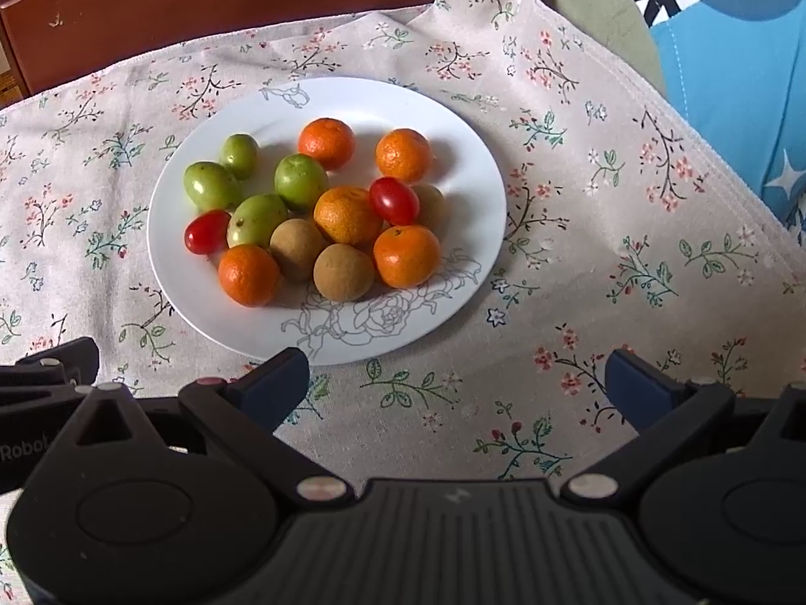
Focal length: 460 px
Sharing only one half of the picture, right or left, which half would mostly leave out the cloth at 636,243?
=> left
If the arm's fingers were set just wide enough for the white plate at 385,321, would they be too narrow for the cherry tomato at 392,201?
=> no
Which side edge of the frame is the cloth at 636,243 farthest from: right or left?
=> left
